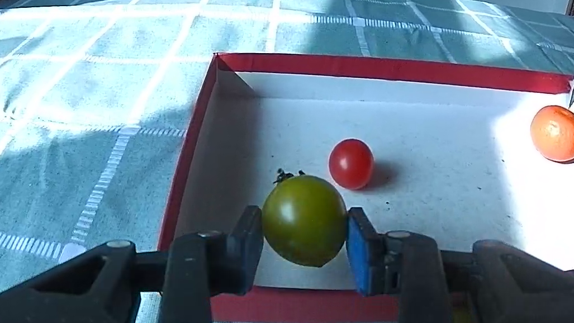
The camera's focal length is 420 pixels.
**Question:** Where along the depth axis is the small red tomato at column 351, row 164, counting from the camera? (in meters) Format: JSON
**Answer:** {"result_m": 0.224}

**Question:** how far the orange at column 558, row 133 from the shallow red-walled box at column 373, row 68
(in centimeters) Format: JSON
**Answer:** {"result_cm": 14.7}

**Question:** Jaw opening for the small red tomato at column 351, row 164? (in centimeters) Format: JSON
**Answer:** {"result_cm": 2.6}

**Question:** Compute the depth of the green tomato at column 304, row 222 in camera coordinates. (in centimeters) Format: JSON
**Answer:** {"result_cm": 13.7}

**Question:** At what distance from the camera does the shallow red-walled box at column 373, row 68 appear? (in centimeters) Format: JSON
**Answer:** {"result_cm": 30.7}

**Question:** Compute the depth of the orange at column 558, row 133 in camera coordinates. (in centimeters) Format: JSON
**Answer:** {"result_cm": 25.9}

